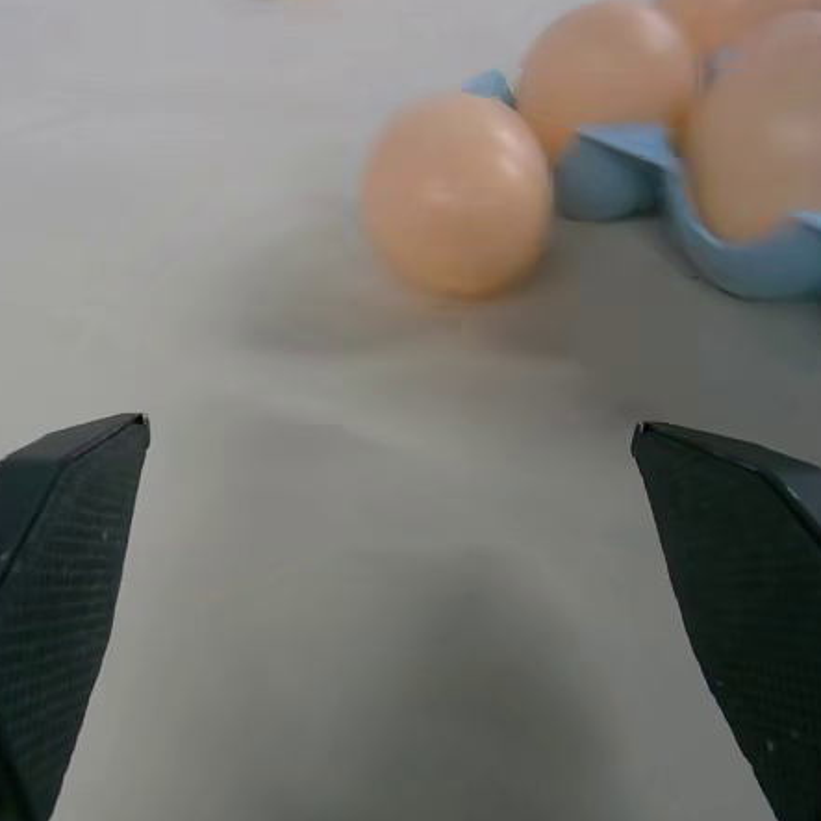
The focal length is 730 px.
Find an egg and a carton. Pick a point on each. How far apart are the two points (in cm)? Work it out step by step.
Egg: pixel (456, 195), depth ≈ 13.9 cm
Carton: pixel (788, 256), depth ≈ 13.5 cm
Offset in the image plane ≈ 6.3 cm
Depth offset = 13.9 - 13.5 = 0.4 cm
Straight-line distance = √(offset in the image plane² + depth offset²) = √(6.3² + 0.4²) = 6.3 cm
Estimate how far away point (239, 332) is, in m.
0.163
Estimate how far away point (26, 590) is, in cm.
6.4
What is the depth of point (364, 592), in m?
0.114
